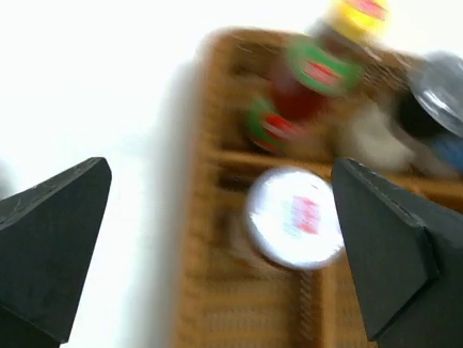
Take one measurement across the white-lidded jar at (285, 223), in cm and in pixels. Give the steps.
Physical size: about 6.3 cm
Endpoints: (284, 167), (287, 268)
Size in pixels = sqrt((287 - 284)^2 + (268 - 167)^2) = 101 px
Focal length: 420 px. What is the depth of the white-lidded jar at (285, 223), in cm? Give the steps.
Depth = focal length * physical size / size in pixels = 420 * 6.3 / 101 = 26.2 cm
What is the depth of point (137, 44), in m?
0.41
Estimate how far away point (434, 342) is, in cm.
7.5
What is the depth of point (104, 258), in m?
0.32
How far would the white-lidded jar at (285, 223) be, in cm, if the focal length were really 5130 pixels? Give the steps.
Depth = focal length * physical size / size in pixels = 5130 * 6.3 / 101 = 320.0 cm
